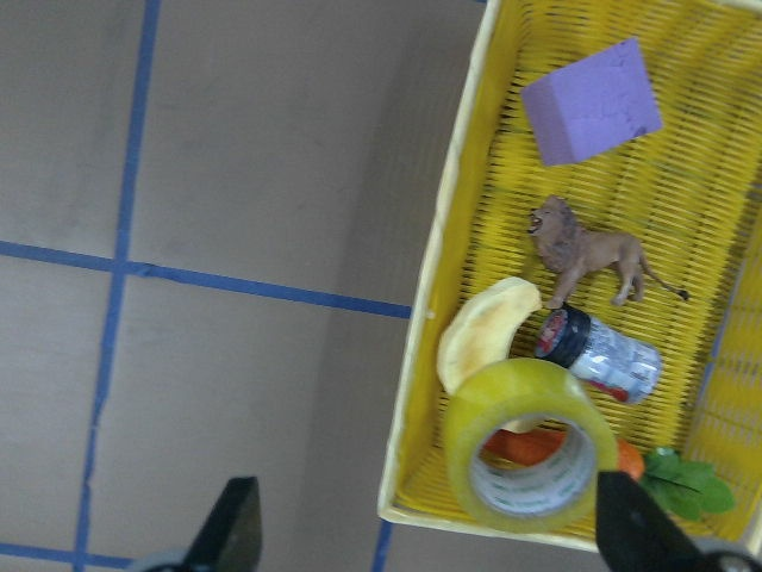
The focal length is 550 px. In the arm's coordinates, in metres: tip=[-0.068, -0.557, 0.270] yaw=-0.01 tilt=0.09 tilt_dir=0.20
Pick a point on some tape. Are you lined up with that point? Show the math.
Tape: at (541, 497)
Going straight down, the gripper lands at: (371, 332)
Offset right in the image ≈ 0.112 m
Offset up in the image ≈ -0.109 m
Image right, in the arm's axes = (cos(yaw), sin(yaw)) = (cos(-0.01), sin(-0.01)) = (1.000, -0.010)
Image up, in the arm's axes = (-sin(yaw), cos(yaw)) = (0.010, 1.000)
Move = offset right × image right + offset up × image up = 0.112 × (1.000, -0.010) + (-0.109) × (0.010, 1.000) = (0.111, -0.110) m
Goal = tip + move = (-0.068, -0.557) + (0.111, -0.110) = (0.043, -0.667) m
Distance to move = √(0.111² + (-0.110)²) = 0.156 m
Lined up (within 0.02 m)? 0.156 ≥ 0.02, so no
